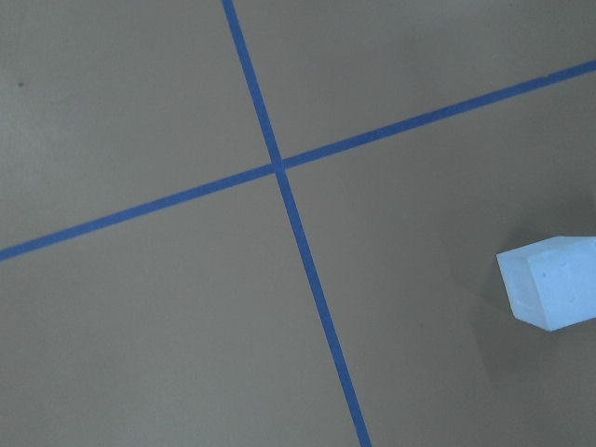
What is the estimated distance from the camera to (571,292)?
1.124 feet

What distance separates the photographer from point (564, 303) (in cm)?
34.2

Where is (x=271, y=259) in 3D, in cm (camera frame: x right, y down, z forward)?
(-2.5, 3.2, 41.1)

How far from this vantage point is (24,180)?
41.7 cm

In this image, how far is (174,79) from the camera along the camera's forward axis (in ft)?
1.363

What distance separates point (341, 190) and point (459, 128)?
0.415 feet

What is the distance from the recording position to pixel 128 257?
414 millimetres

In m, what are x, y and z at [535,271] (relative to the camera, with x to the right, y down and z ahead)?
(0.189, 0.037, 0.344)

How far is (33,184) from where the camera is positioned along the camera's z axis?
417mm

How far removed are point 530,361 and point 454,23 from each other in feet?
1.074

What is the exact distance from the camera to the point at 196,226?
41.3cm

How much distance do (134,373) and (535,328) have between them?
38.2 cm

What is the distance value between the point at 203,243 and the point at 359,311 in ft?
0.531

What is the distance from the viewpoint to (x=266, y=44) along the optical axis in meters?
0.414

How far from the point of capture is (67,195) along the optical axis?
41.6 centimetres

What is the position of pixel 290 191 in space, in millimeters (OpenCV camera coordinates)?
(-8, -32, 412)

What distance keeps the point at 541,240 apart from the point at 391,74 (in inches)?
8.31

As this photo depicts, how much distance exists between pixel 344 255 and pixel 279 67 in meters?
0.190
